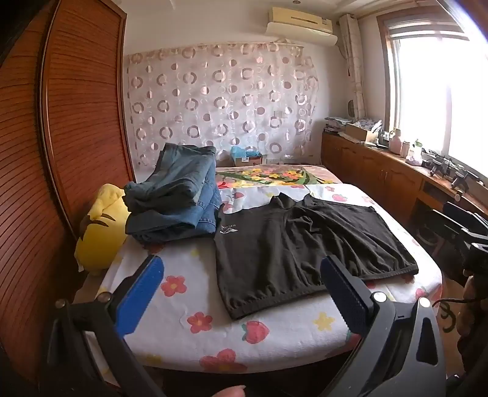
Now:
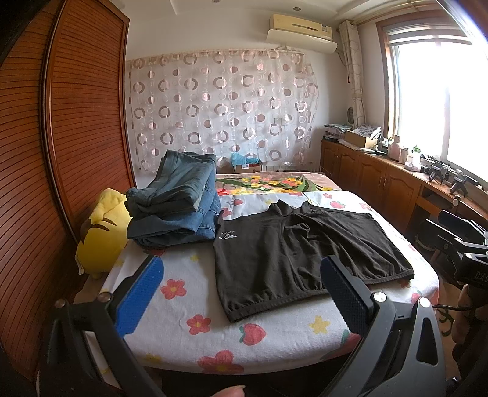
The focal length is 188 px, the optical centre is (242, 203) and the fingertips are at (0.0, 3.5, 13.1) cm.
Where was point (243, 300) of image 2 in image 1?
[245, 296]
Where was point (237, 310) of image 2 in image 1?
[239, 307]
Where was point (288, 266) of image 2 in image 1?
[291, 261]
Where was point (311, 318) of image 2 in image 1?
[315, 315]
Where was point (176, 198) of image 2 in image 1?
[175, 192]
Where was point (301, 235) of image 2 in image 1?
[304, 229]
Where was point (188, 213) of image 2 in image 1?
[187, 207]
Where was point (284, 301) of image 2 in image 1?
[287, 298]
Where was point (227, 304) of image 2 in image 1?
[228, 301]
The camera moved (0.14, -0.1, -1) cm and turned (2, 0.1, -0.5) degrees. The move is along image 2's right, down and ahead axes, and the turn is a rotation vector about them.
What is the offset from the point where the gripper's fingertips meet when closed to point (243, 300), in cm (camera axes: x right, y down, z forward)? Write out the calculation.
Match in image 1: (245, 296)
Lens distortion: small
Corrected for the turn = (245, 296) rotated by (-2, -0.1, 0.5) degrees = (244, 304)
Parallax in y = 304 - 300 = 4 px, too small to triangulate
Depth ≈ 24.0 cm
Right of the camera ≈ 0.2 cm
Down from the camera ≈ 13.6 cm
From the fingertips = (right, down, depth) - fingertips = (0.2, 13.6, 24.0) - (0.0, 3.5, 13.1) = (0.2, 10.1, 10.9) cm
Between the fingers? no
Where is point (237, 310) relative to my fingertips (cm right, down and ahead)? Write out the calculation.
Match in image 1: (239, 307)
Lens distortion: too large to triangulate
Depth ≈ 21.9 cm
Right of the camera ≈ -0.6 cm
Down from the camera ≈ 14.1 cm
From the fingertips = (right, down, depth) - fingertips = (-0.6, 14.1, 21.9) - (0.0, 3.5, 13.1) = (-0.6, 10.6, 8.8) cm
Between the fingers? no
